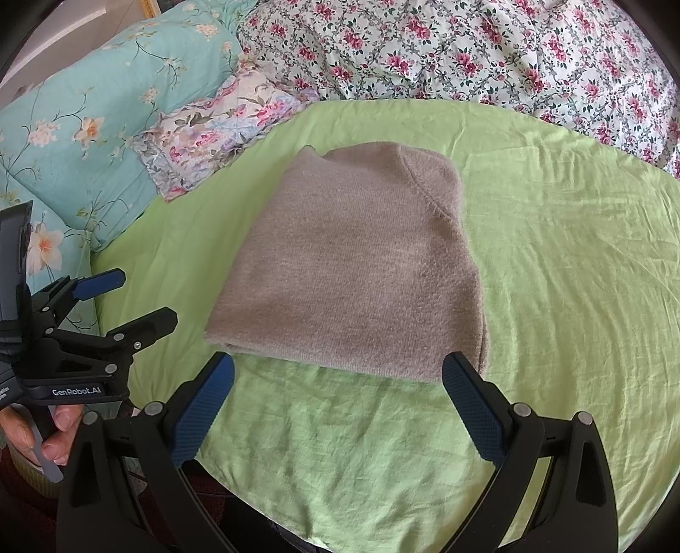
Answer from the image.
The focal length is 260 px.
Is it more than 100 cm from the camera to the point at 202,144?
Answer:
no
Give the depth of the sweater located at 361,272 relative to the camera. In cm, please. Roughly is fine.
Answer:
approximately 21 cm
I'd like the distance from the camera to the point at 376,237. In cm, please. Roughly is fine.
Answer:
approximately 22 cm
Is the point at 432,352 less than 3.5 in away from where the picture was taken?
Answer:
no
